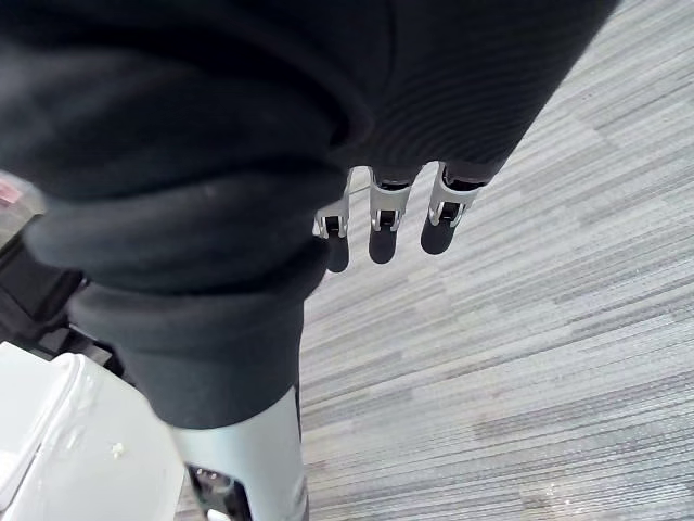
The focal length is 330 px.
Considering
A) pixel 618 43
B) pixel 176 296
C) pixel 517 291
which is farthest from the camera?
pixel 618 43

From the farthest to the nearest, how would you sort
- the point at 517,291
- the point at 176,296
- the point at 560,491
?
the point at 517,291, the point at 560,491, the point at 176,296

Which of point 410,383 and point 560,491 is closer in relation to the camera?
point 560,491

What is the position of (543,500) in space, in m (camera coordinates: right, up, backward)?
(0.291, -0.325, -0.464)

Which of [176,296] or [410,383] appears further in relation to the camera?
[410,383]

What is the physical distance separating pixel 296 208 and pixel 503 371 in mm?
633

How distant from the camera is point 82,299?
0.201 feet

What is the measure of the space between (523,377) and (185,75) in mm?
652

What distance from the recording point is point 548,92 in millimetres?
70

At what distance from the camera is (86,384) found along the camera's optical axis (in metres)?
0.786

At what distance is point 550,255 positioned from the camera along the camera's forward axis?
65.4cm

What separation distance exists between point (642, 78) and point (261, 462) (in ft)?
3.697

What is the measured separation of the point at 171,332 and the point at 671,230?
2.590 feet

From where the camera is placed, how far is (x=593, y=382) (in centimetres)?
50.7

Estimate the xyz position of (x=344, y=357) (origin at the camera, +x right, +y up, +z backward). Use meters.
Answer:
(0.012, -0.202, -0.784)

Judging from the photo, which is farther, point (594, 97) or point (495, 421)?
point (594, 97)

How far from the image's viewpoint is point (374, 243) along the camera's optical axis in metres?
0.157

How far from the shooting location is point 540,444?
50.1cm

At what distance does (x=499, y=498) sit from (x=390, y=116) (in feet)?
2.001

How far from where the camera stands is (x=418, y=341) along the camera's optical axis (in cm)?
70.6

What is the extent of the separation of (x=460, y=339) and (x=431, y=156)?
640mm

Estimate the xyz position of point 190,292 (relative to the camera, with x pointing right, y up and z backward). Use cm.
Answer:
(-2.7, -0.4, -6.0)

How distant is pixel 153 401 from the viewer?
0.220 ft
